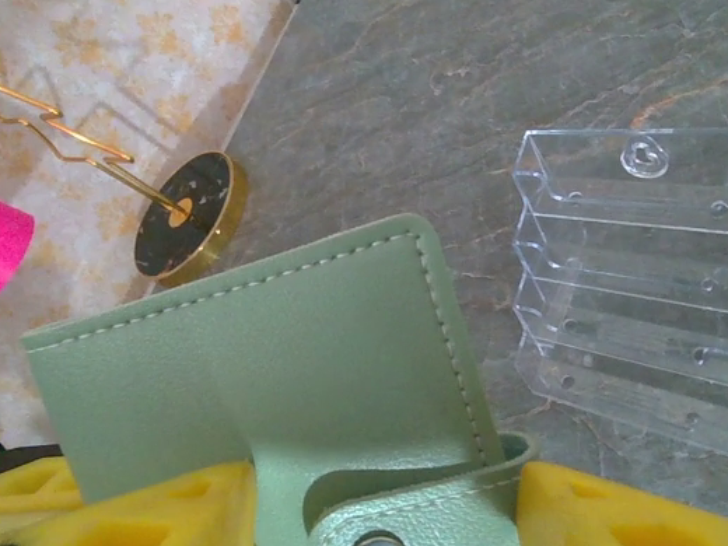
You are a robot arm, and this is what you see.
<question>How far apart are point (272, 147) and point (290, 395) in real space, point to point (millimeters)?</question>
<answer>Estimated: 514 millimeters.</answer>
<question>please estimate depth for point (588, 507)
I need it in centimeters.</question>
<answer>Estimated at 7.2 centimeters.</answer>
